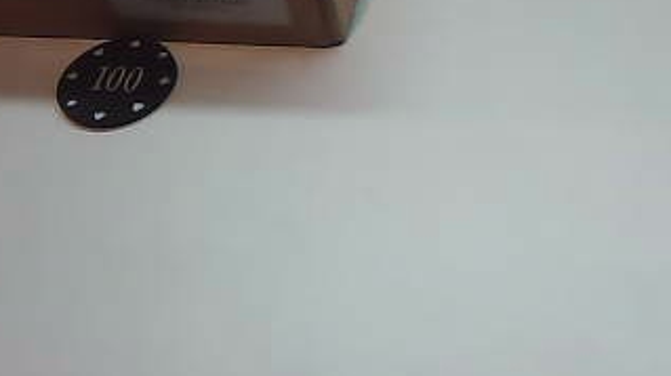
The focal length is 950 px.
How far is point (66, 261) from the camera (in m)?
0.274
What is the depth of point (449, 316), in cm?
25.0
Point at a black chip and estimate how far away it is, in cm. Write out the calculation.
Position in the image: (118, 78)
Edges: (62, 111), (171, 56)
Size in the image = √((171 - 62)² + (111 - 56)²) = 122 px
Real size ≈ 3.9 cm
Depth = focal length · real size / size in the image = 950 · 3.9 / 122 = 30.4 cm
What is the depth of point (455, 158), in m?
0.281
